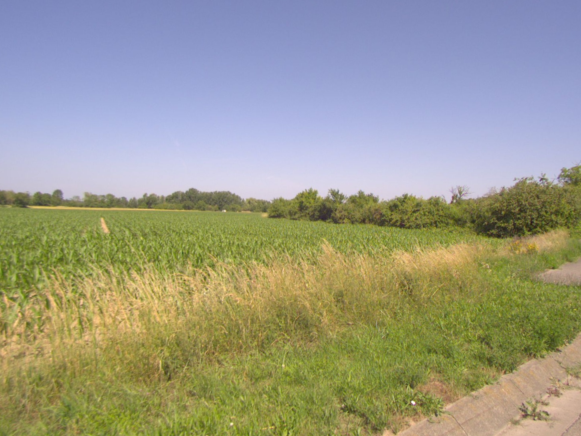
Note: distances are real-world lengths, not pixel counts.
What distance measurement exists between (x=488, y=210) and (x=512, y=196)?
2995mm

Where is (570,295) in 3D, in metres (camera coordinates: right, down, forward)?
(4.68, 1.24, 6.48)

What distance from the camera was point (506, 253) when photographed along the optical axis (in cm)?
1257

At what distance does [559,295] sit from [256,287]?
6.15m

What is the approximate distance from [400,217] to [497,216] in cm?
1571

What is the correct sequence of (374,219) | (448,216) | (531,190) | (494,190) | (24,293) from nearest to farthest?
(24,293) → (531,190) → (494,190) → (448,216) → (374,219)

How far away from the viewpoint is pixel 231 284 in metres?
10.0

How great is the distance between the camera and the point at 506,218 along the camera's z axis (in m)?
43.6

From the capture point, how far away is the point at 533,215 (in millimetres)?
40641

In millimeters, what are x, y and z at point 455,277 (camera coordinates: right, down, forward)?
(2968, 1028, 7051)

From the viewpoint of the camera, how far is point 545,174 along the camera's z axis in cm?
4275

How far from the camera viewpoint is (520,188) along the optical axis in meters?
43.2

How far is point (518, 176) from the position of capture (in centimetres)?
4602

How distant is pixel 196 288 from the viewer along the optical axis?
9.45 m

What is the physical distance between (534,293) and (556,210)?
132ft

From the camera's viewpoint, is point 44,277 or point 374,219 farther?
point 374,219

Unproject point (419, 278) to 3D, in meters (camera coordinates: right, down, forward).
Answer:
(2.30, 1.03, 6.95)

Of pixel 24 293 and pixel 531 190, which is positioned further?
pixel 531 190

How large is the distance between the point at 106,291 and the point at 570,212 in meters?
44.8

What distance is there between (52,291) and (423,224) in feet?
172

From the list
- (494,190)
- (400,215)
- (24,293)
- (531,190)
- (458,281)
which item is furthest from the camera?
(400,215)

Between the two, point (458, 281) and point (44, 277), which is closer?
point (458, 281)

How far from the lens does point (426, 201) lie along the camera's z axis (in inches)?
2282
